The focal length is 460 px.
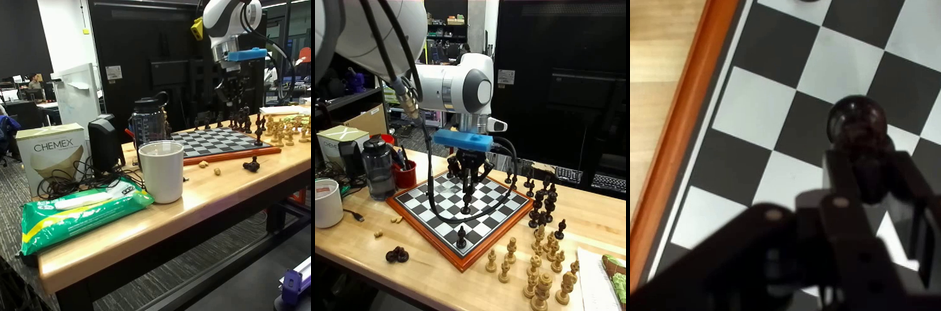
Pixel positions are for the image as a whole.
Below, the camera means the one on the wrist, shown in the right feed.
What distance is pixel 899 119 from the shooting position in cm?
27.5

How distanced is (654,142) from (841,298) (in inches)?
9.53

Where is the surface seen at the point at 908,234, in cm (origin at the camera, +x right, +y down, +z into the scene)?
(3.9, 2.5, 14.6)

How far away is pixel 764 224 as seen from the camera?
11.5 cm

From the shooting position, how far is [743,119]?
280mm

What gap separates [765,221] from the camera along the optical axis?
11.6 cm

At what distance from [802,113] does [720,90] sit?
52 mm

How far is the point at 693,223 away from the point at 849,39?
0.150 metres

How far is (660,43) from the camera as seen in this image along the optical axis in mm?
292

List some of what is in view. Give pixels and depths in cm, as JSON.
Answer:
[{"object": "glossy black chess bishop", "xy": [857, 117], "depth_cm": 19.6}]

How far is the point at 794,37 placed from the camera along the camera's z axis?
26.8 centimetres

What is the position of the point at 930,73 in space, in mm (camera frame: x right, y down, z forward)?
(85, -48, 267)

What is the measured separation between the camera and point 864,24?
0.865 feet

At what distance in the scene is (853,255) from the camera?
0.318 feet

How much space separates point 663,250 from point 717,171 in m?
0.064

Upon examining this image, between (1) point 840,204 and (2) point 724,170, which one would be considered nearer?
(1) point 840,204

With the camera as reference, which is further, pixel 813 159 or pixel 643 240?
pixel 643 240

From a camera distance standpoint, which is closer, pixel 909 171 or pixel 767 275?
pixel 767 275
